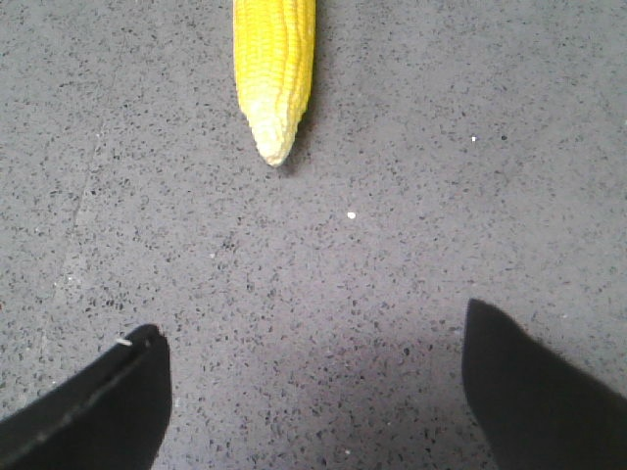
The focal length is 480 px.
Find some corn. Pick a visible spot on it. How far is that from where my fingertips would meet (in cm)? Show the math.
Where the fingertips would meet: pixel (322, 356), depth ~ 11.7 cm
Corn: pixel (272, 29), depth ~ 26.4 cm
Forward = object depth - fingertip depth = 26.4 - 11.7 = 14.7 cm
Right of the fingertips ~ -2.3 cm
Down from the fingertips ~ -13.7 cm
Total distance = sqrt(forward**2 + right**2 + down**2) = sqrt(14.7**2 + (-2.3)**2 + (-13.7)**2) = 20.2 cm
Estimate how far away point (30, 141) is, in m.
0.286
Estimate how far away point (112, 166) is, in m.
0.278
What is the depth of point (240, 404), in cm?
22.1
